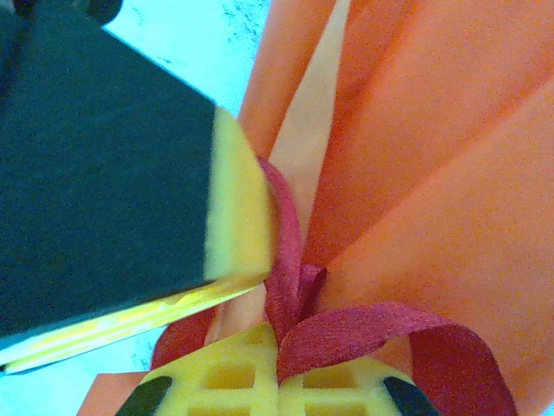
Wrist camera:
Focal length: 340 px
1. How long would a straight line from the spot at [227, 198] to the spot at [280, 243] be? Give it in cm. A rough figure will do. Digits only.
3
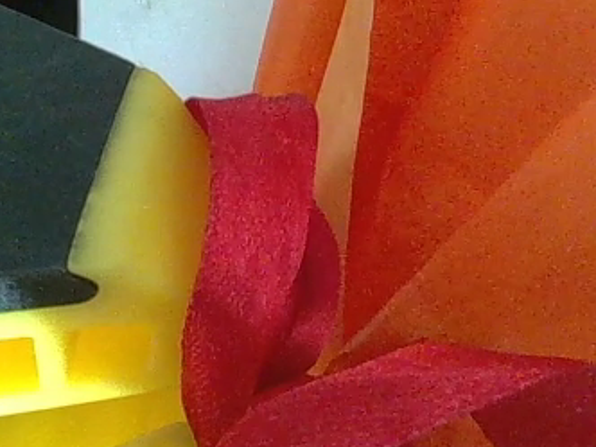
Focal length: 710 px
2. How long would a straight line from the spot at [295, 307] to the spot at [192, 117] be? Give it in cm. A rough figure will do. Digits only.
3
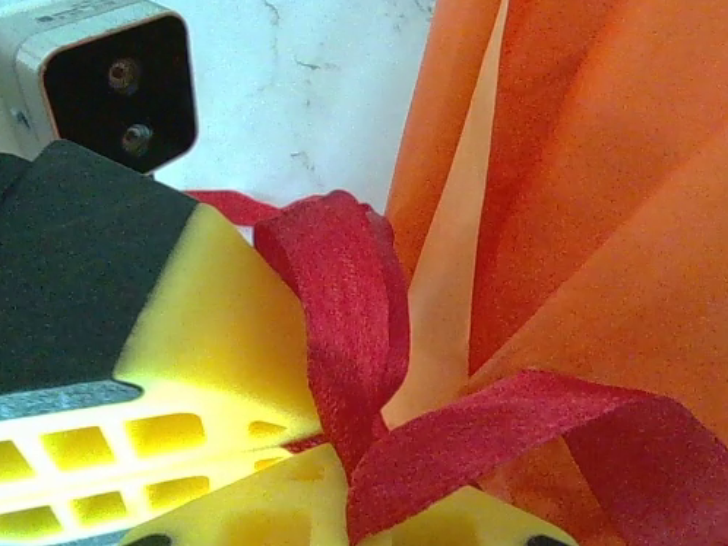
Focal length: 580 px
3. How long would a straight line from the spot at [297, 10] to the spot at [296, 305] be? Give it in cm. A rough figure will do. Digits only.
20
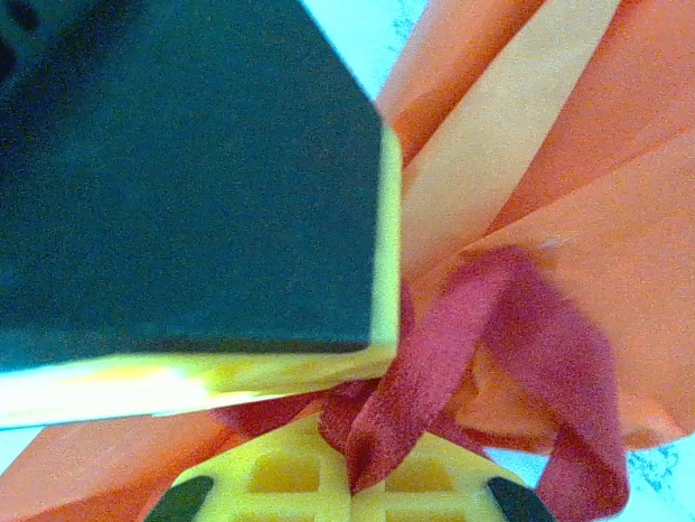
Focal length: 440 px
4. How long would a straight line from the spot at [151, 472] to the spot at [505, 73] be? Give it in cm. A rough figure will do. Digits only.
15
